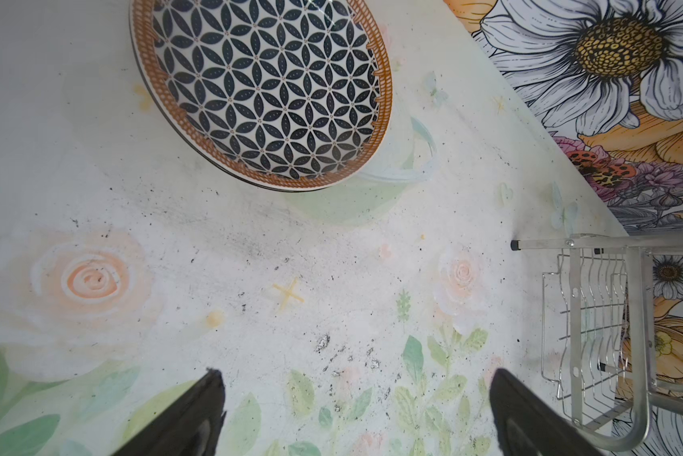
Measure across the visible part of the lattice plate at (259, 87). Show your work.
True size ≈ 18.9 cm
Edge pixels: (157, 95), (390, 95)
Apparent size = 390 − 157 = 233 px
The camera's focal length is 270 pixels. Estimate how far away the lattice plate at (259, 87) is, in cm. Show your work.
Distance = focal length × true size / apparent size = 270 × 18.9 / 233 = 21.9 cm
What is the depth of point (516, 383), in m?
0.084
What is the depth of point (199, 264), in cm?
22.2
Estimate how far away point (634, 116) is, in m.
0.447
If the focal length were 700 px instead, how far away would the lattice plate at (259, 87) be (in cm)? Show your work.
Distance = focal length × true size / apparent size = 700 × 18.9 / 233 = 56.8 cm
